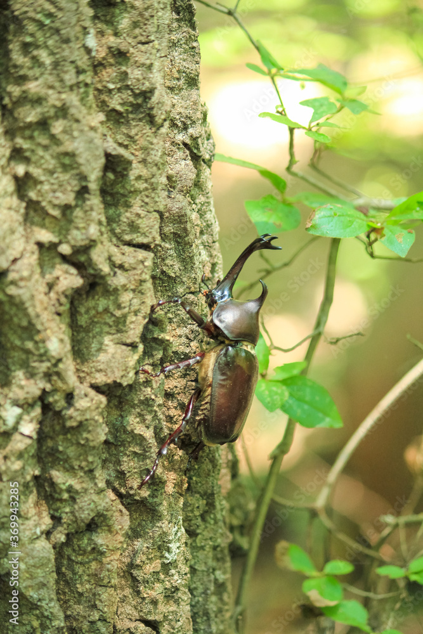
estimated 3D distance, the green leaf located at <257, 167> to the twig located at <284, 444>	4 inches
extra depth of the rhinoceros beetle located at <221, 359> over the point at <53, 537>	1 inch
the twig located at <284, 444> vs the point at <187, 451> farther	the twig located at <284, 444>
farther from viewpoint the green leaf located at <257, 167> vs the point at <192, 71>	the green leaf located at <257, 167>
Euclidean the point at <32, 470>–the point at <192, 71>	4 inches
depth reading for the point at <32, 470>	5 inches
